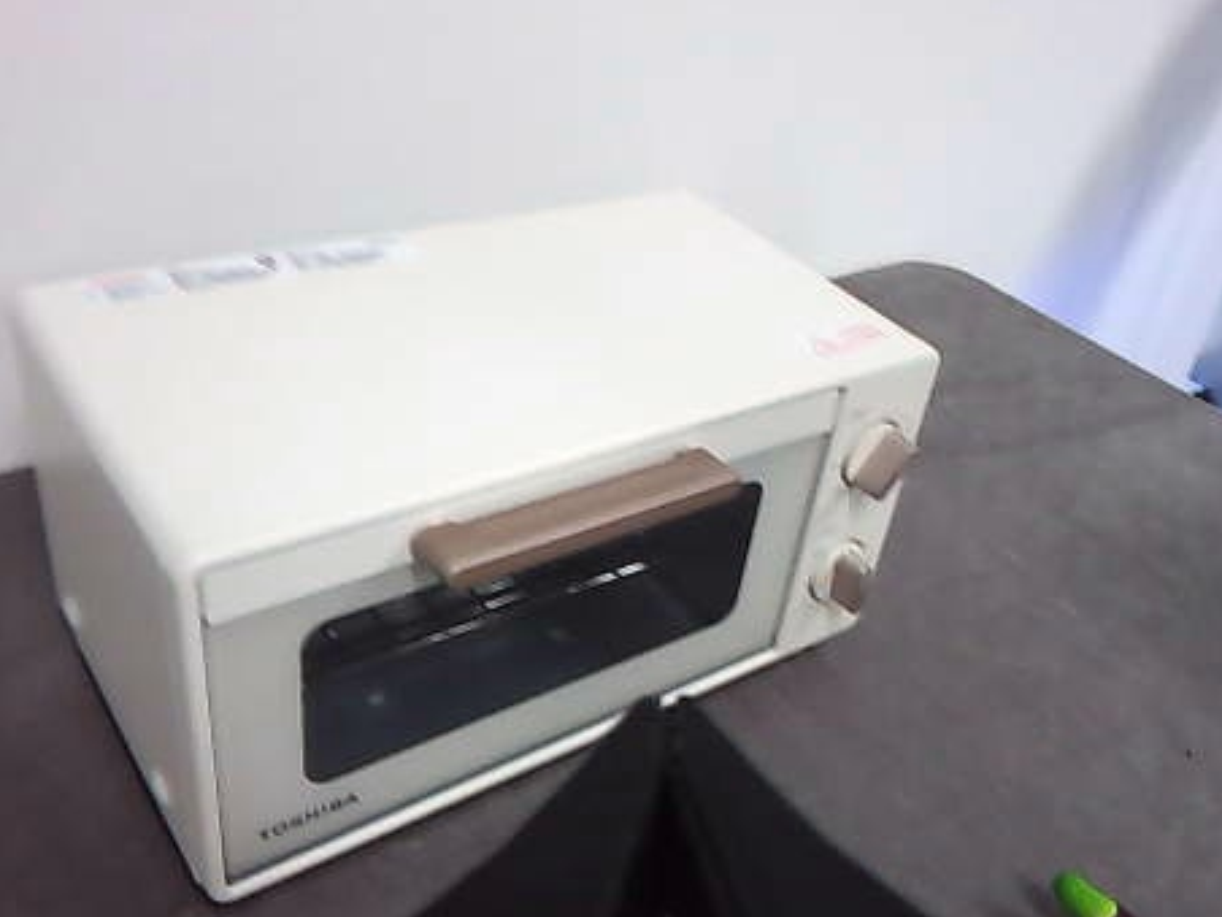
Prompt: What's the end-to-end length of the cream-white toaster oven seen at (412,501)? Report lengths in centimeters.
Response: 40.3 centimeters.

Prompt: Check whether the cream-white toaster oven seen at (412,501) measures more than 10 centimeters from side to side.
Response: Yes.

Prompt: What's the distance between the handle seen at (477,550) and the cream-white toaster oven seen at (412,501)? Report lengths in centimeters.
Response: 2.9 centimeters.

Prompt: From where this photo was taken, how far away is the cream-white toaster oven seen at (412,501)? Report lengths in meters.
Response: 0.435 meters.

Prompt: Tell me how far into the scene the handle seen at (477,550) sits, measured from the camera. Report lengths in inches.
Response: 17.2 inches.

